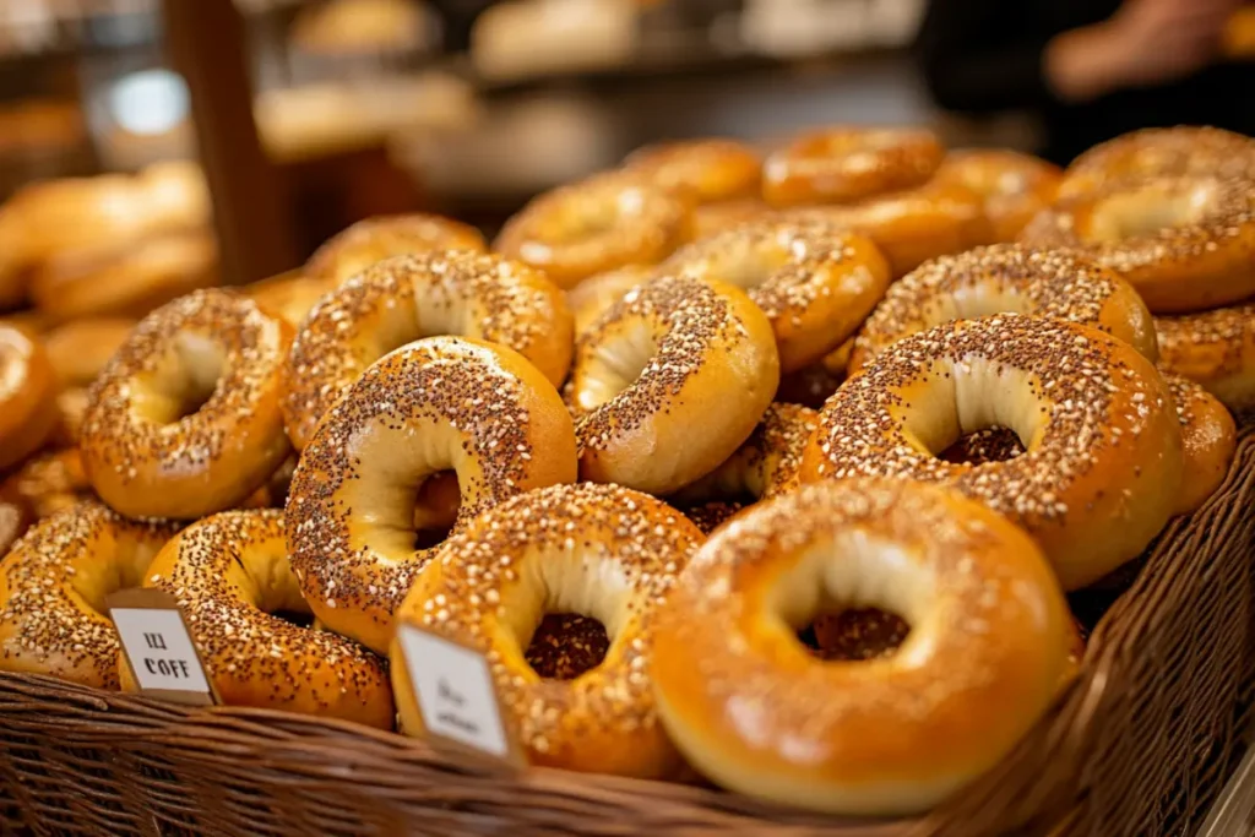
range the sesame seed bagel at 868,701 to the price label at 457,695:
4.3 in
point 1221,462 / point 932,574 distance:
6.3 in
farther from viewpoint the sesame seed bagel at 868,701 vs point 1221,462:
Point 1221,462
dist point 335,605 to point 358,650:
0.7 in
